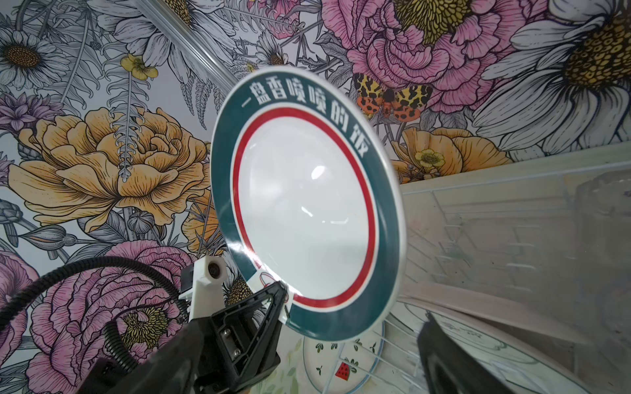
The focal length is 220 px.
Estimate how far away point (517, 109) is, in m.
0.362
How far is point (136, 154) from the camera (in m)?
0.530
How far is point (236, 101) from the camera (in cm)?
16.8
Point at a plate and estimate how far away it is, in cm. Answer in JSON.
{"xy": [307, 194], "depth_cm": 17.3}
